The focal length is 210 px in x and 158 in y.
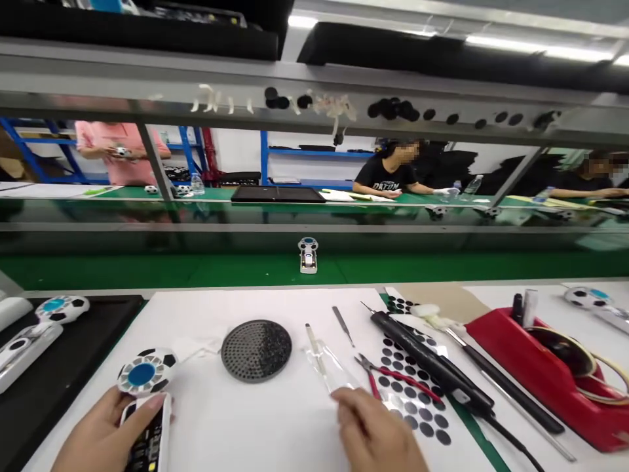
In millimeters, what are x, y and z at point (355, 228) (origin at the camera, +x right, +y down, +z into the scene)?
(260, -61, 1354)

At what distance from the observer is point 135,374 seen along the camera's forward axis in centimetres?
22.5

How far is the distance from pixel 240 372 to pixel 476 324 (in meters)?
0.456

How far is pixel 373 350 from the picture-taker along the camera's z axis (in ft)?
1.229

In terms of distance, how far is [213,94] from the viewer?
0.243 metres

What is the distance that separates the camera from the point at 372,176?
1552mm

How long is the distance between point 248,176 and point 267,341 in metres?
3.023

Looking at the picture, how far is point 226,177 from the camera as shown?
3017 millimetres

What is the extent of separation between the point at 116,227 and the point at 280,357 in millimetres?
1570

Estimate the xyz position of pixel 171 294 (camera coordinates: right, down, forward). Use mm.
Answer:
(-328, 178, 434)

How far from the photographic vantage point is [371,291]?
20.57 inches

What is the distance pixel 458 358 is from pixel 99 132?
189.0cm

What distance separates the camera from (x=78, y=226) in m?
1.148

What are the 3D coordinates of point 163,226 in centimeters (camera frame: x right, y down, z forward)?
(-103.1, -8.5, 129.0)

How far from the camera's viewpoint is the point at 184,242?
1.365 metres

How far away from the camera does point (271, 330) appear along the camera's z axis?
37.1 centimetres
